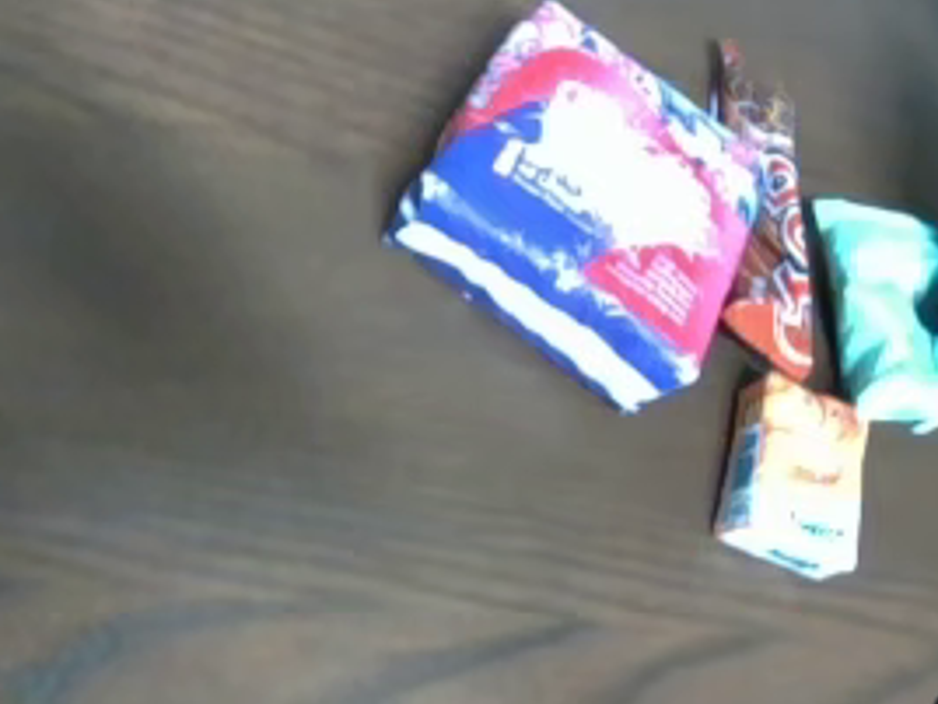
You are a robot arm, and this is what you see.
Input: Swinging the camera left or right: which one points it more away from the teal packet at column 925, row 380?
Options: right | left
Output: left
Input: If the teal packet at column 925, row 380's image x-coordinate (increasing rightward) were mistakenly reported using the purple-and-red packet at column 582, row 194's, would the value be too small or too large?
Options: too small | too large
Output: too small
